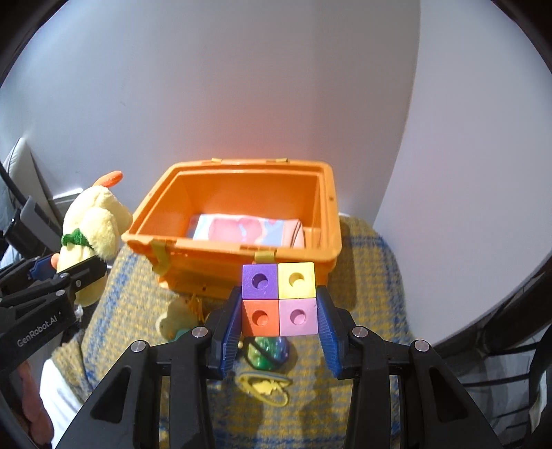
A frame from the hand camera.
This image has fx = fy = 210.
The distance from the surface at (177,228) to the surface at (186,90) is 26.0cm.
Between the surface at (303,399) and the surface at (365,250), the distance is 28.8cm.
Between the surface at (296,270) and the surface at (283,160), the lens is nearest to the surface at (296,270).
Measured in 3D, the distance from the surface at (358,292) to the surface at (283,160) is 25.2cm.
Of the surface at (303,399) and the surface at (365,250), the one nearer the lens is the surface at (303,399).
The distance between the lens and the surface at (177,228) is 36.3cm.
